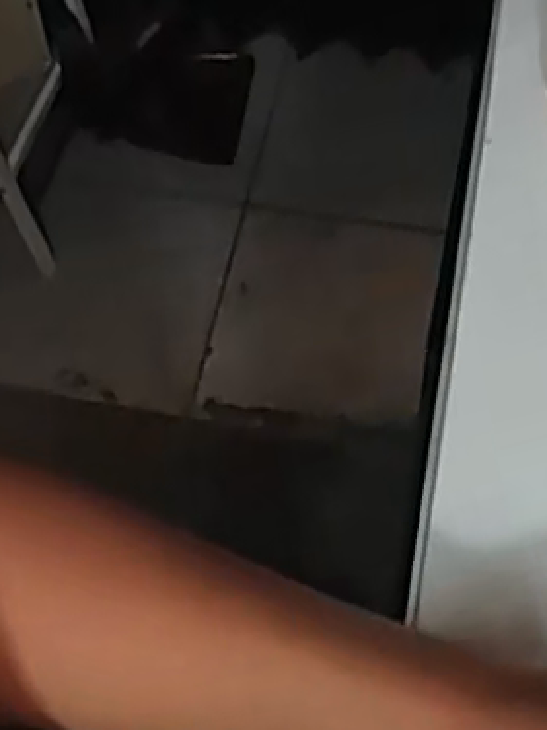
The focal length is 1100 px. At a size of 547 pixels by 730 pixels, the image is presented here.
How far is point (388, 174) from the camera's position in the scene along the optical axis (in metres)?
1.577

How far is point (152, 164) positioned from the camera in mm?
1838

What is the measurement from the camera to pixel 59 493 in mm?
350

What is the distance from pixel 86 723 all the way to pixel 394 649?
0.350ft

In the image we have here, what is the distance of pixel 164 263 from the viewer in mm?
1706

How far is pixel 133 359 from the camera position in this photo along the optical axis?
166.5 cm

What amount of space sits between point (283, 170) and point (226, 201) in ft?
0.408

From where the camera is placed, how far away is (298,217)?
169.2 centimetres

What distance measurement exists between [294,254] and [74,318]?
1.135 feet

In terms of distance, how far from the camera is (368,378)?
5.187 ft

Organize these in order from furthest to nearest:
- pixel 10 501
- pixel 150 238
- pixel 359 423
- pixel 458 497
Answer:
1. pixel 150 238
2. pixel 359 423
3. pixel 458 497
4. pixel 10 501

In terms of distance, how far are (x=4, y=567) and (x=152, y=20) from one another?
4.995 feet

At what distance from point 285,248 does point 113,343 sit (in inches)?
11.60

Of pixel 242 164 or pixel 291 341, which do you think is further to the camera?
pixel 242 164

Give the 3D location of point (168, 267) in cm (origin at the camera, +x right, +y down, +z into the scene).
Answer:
(-16.0, -14.8, 170.2)

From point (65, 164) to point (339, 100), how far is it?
18.35 inches

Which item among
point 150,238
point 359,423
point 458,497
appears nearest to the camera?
point 458,497

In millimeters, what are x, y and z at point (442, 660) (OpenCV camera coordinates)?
(59, 102, 376)

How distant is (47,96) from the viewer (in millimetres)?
1714

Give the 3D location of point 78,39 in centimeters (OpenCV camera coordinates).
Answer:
(-28.5, -47.7, 165.3)

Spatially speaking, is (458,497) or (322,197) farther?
(322,197)

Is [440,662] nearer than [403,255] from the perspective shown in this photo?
Yes

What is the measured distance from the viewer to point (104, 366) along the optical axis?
166.6cm
